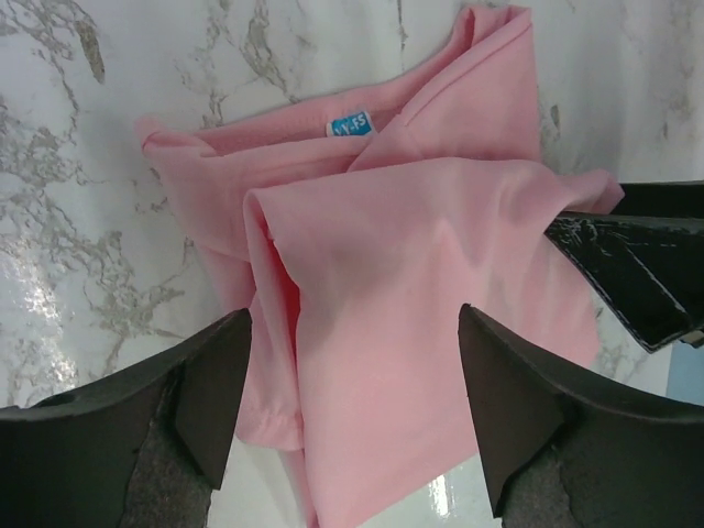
Operator: Is the pink t-shirt at (418, 330) less than 5 inches from where the fingers end? (Y/N)
Robot: Y.
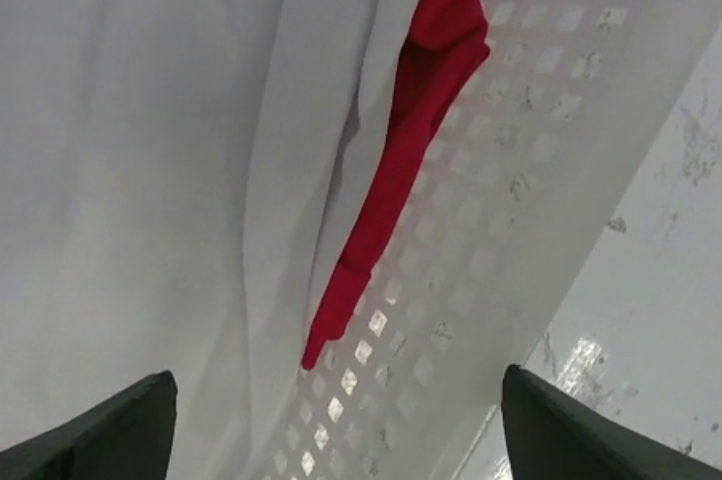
Operator: Is the white t-shirt at (32, 128) less than 1.7 inches from where the fingers end? (Y/N)
Robot: N.
